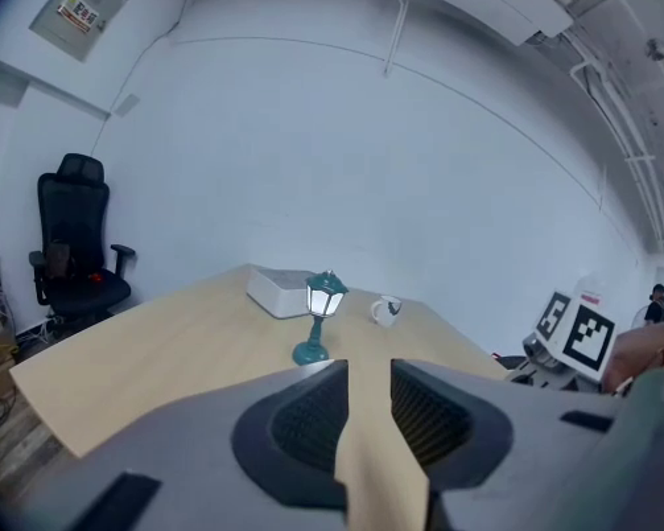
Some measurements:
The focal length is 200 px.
Query: Quick one: the spot at pixel <408, 264> or the spot at pixel <333, 297>, which is farther out from the camera?
Result: spot at pixel <408, 264>
Query: Quick one: the spot at pixel <332, 320> or the spot at pixel <445, 196>, which is farther out from the camera?
Result: spot at pixel <445, 196>
Query: Quick one: the spot at pixel <295, 288> or the spot at pixel <324, 433>, which is farther out from the camera?
Result: spot at pixel <295, 288>
Query: What's the camera depth reading for the spot at pixel <284, 147>? In m, please. Round it. Leave out the unit.
Result: 0.96
